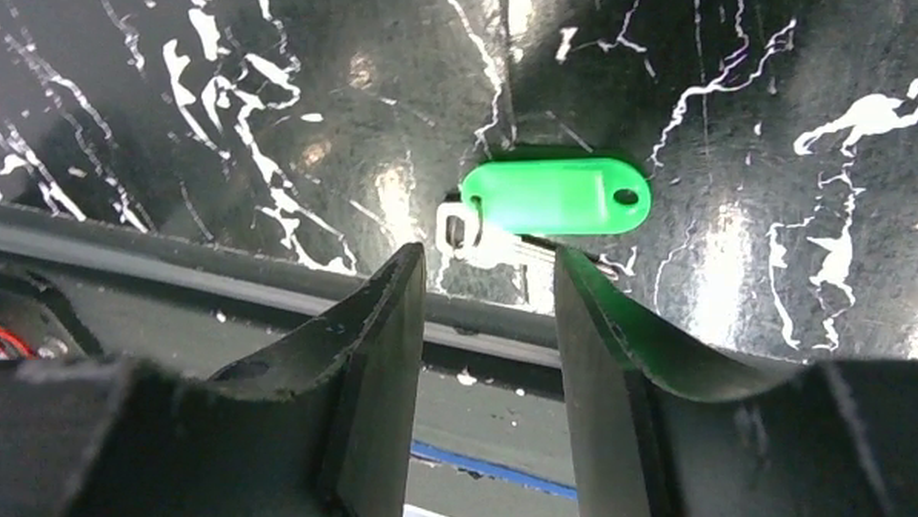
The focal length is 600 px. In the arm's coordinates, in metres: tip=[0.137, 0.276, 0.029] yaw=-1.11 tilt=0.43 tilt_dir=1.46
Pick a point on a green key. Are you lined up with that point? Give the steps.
Green key: pixel (591, 194)
Spot straight below the gripper: (512, 219)
Offset right in the image ≈ 0.020 m
Offset up in the image ≈ 0.013 m
Image right, in the arm's axes = (cos(yaw), sin(yaw)) = (cos(-1.11), sin(-1.11)) = (0.445, -0.896)
Image up, in the arm's axes = (-sin(yaw), cos(yaw)) = (0.896, 0.445)
Move = offset right × image right + offset up × image up = 0.020 × (0.445, -0.896) + 0.013 × (0.896, 0.445) = (0.021, -0.012) m
Target = tip + move = (0.137, 0.276) + (0.021, -0.012) = (0.158, 0.264) m
Distance to move = √(0.021² + (-0.012)²) = 0.024 m
Lined up (within 0.02 m)? 0.024 ≥ 0.02, so no
